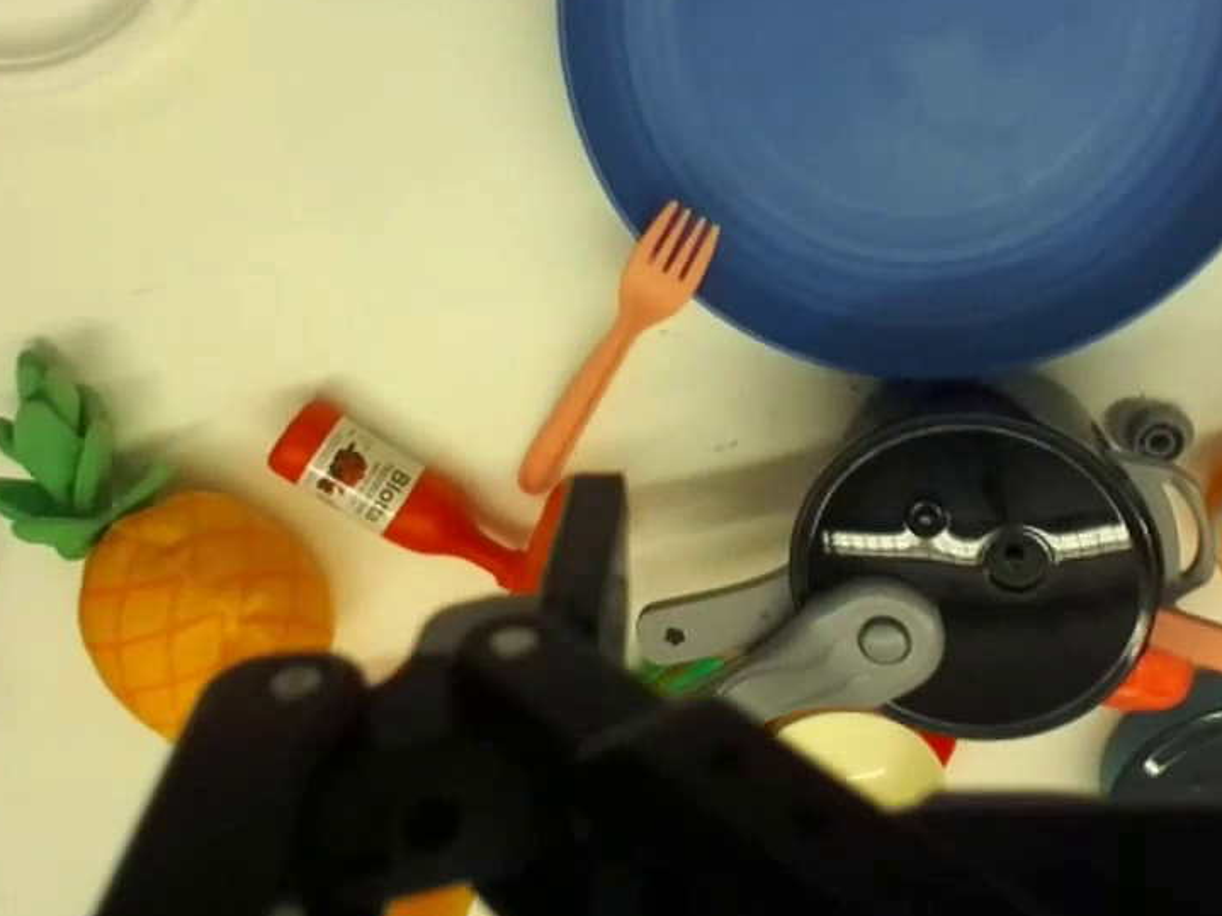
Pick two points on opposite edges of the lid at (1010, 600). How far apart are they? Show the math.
True size ≈ 12.0 cm
Endpoints: (877, 433), (1094, 706)
Size in pixels = √((1094 - 877)² + (706 - 433)²) = 349 px
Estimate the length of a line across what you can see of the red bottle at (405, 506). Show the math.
True size ≈ 3.1 cm
Endpoints: (386, 540), (428, 470)
Size in pixels = √((428 - 386)² + (540 - 470)²) = 82 px
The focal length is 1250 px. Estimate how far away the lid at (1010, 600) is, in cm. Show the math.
Depth = focal length × true size / size in pixels = 1250 × 12.0 / 349 = 43.0 cm
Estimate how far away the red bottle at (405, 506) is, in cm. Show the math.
Depth = focal length × true size / size in pixels = 1250 × 3.1 / 82 = 47.3 cm
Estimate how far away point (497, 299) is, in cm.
48.7
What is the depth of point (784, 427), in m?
0.500
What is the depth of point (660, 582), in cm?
53.1
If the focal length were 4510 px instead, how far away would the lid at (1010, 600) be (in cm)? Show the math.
Depth = focal length × true size / size in pixels = 4510 × 12.0 / 349 = 155.1 cm
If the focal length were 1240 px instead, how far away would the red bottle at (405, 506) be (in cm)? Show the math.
Depth = focal length × true size / size in pixels = 1240 × 3.1 / 82 = 46.9 cm
